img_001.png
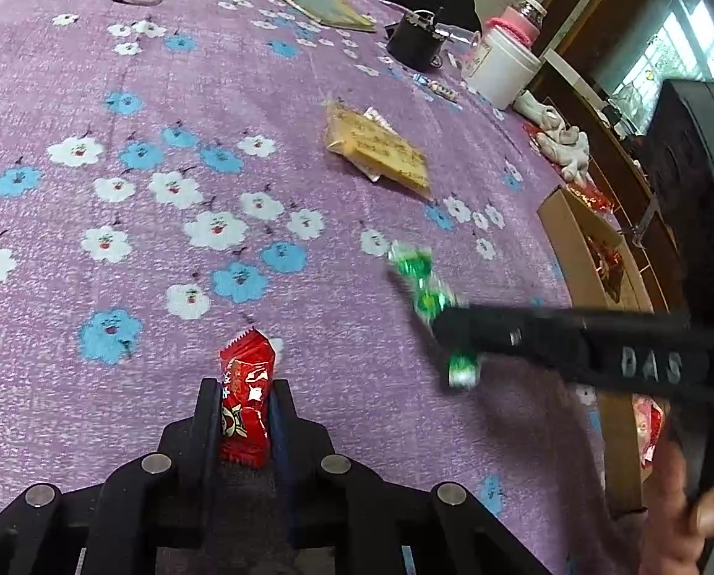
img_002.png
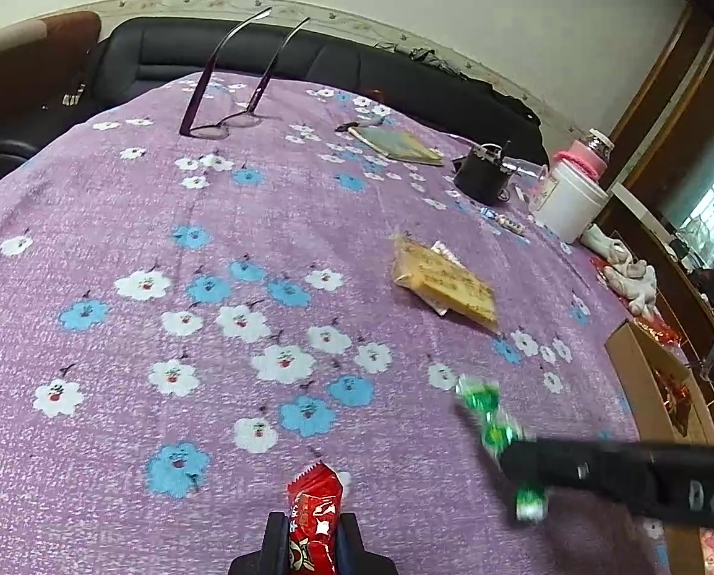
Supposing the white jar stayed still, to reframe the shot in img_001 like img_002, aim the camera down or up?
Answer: Up.
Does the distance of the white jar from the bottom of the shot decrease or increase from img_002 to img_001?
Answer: Increase.
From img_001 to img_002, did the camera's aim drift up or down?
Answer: Up.
